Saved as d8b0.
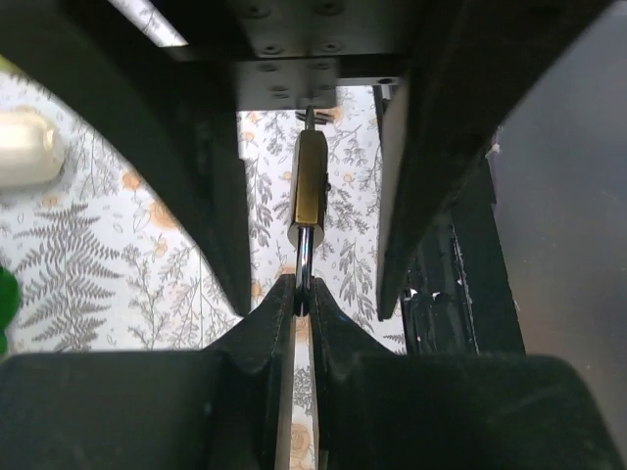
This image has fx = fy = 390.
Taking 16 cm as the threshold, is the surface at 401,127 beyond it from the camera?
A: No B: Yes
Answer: A: No
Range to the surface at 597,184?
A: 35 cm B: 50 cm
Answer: B: 50 cm
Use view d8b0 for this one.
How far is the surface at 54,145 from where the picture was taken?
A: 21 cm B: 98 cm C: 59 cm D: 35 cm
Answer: D: 35 cm
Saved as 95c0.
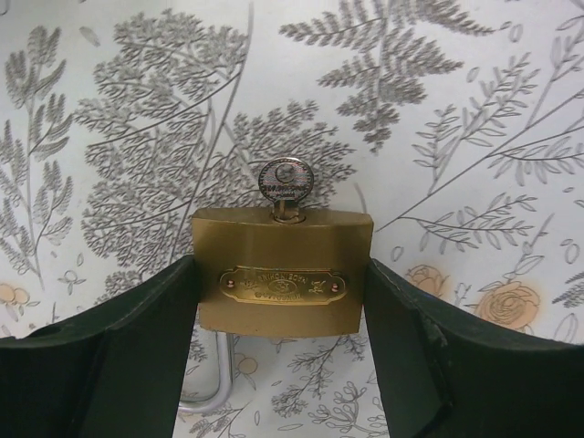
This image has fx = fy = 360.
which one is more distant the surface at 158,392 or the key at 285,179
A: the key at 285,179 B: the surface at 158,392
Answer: A: the key at 285,179
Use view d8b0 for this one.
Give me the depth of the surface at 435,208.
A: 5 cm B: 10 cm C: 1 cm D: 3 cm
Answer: B: 10 cm
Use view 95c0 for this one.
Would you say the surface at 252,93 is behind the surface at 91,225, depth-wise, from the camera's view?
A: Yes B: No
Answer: B: No
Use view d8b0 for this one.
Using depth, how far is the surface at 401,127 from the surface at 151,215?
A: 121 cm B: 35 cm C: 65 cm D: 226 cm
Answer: B: 35 cm
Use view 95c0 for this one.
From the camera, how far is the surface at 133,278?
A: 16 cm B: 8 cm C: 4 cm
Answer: A: 16 cm
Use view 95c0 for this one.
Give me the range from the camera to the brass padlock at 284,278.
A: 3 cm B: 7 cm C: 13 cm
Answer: C: 13 cm
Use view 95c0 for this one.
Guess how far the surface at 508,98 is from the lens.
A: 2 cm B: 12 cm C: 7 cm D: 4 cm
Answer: B: 12 cm
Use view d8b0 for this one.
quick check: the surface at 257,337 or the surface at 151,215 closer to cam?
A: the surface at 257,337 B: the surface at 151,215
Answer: A: the surface at 257,337
